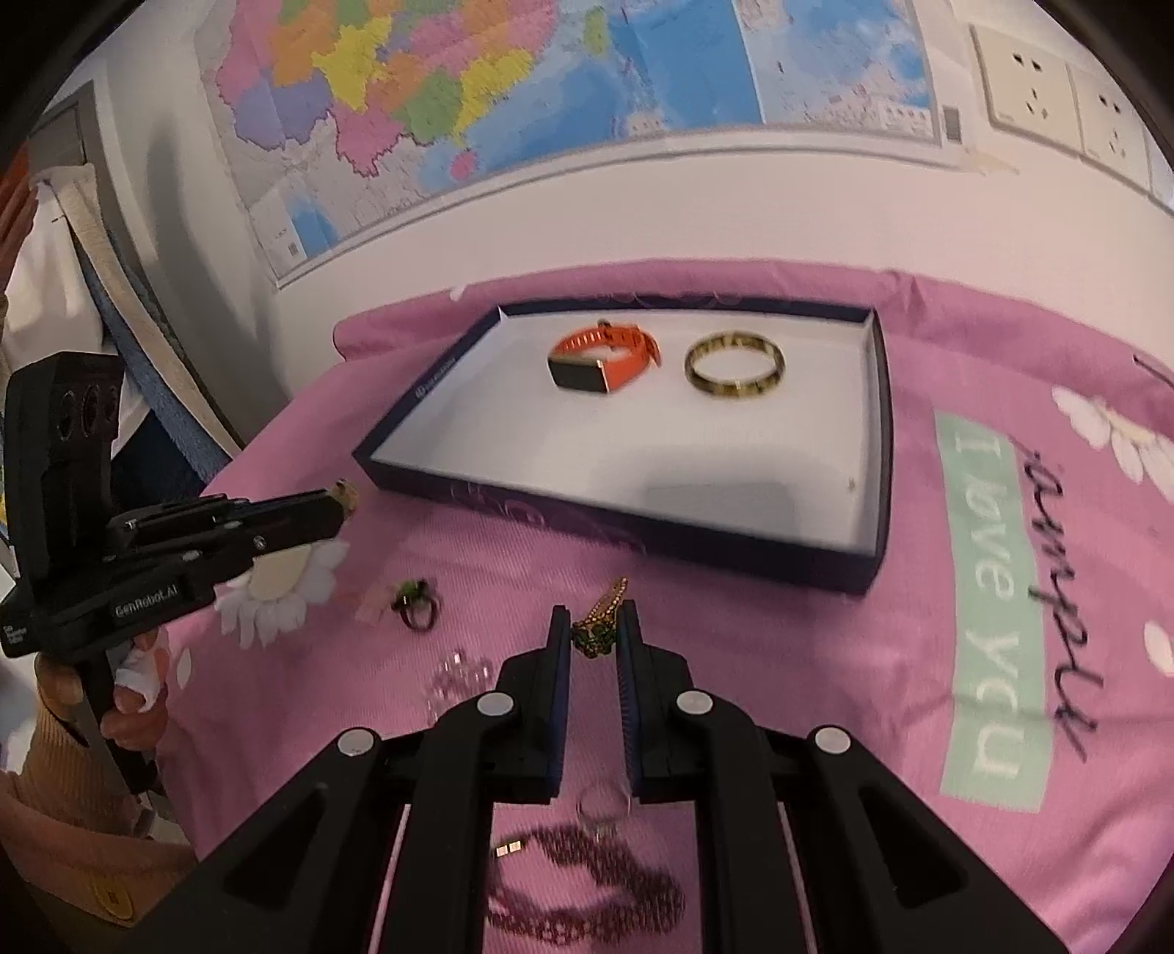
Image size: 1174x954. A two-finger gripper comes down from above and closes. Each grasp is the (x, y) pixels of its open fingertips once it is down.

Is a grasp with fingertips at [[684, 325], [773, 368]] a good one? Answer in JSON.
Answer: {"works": false, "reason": "finger_hits_object"}

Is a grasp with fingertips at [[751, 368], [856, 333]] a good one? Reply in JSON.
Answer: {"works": false, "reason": "blocked"}

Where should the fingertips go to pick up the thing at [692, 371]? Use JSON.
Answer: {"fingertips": [[668, 371], [801, 365]]}

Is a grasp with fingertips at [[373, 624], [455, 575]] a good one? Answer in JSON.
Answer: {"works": true}

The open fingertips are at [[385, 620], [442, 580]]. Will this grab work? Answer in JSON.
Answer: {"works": true}

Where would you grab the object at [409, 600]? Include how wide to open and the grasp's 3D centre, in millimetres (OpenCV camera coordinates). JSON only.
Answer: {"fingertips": [[404, 563], [427, 644]], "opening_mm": 56, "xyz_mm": [-85, 45, 204]}

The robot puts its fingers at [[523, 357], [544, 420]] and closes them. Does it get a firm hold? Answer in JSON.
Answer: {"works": false, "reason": "misses"}

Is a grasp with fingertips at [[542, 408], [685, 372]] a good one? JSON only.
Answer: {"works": false, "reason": "slips"}

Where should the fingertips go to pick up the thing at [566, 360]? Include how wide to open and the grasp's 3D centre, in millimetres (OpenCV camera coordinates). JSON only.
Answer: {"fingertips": [[539, 380], [668, 342]], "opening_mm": 90, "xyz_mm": [9, -98, 289]}

